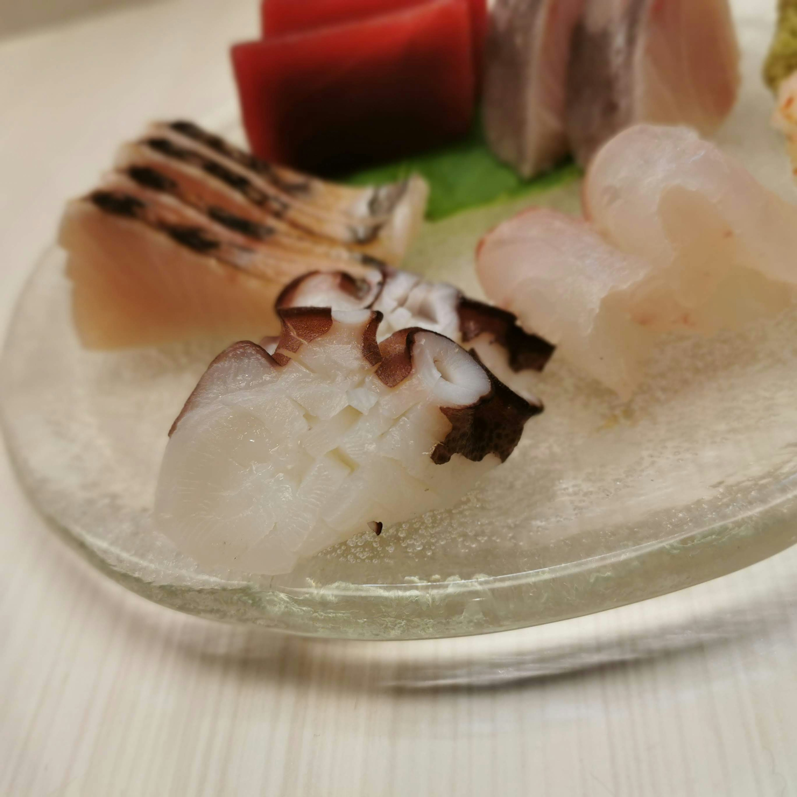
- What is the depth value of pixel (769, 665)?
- In this image, the depth of pixel (769, 665) is roughly 0.160m.
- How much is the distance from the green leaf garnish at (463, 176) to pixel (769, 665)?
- Straight-line distance, the green leaf garnish at (463, 176) to pixel (769, 665): 0.115m.
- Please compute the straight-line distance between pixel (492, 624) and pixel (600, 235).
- The estimated distance from pixel (600, 235) to pixel (492, 624) is 0.056m.
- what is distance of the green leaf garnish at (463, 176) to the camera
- The camera's distance to the green leaf garnish at (463, 176) comes out to 0.240m.
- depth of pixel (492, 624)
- Relative to the camera, pixel (492, 624) sits at a depth of 0.161m.
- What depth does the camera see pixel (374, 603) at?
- Seen from the camera, pixel (374, 603) lies at a depth of 0.163m.
